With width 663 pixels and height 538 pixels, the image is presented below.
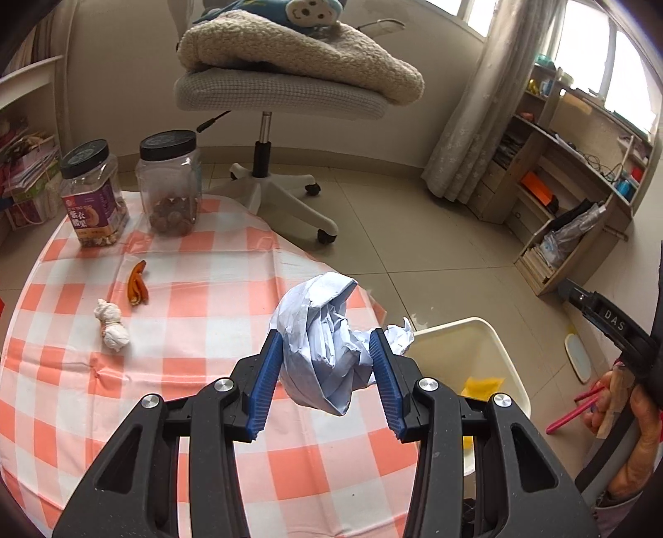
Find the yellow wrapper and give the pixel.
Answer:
(482, 384)

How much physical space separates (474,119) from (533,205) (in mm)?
642

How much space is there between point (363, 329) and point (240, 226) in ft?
0.863

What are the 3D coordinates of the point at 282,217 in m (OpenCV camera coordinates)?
(-0.156, -0.205, 0.893)

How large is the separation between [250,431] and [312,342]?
0.063m

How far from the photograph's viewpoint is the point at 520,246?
1311mm

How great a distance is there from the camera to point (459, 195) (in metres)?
1.293

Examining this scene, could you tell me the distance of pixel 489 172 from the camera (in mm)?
1192

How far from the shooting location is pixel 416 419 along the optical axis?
63mm

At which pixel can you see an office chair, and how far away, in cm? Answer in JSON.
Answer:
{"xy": [274, 95], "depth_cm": 35.1}

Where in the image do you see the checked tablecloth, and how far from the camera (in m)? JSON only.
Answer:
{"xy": [199, 363], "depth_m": 0.252}

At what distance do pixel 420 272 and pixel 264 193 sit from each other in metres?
0.592

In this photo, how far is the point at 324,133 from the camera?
1151mm

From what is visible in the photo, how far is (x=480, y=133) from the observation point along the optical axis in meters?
0.983

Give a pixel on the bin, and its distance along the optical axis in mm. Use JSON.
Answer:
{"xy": [501, 351], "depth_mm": 356}

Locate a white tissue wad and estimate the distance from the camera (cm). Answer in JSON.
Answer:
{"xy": [111, 331], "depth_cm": 21.0}

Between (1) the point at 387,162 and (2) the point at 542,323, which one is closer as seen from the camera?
(2) the point at 542,323

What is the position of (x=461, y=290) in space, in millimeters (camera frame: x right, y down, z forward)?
(504, 61, 859)

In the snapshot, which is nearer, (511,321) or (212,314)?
(212,314)

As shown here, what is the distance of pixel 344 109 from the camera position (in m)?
0.434

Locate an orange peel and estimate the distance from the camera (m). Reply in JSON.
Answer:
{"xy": [137, 284], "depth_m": 0.274}

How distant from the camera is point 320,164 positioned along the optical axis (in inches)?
49.79
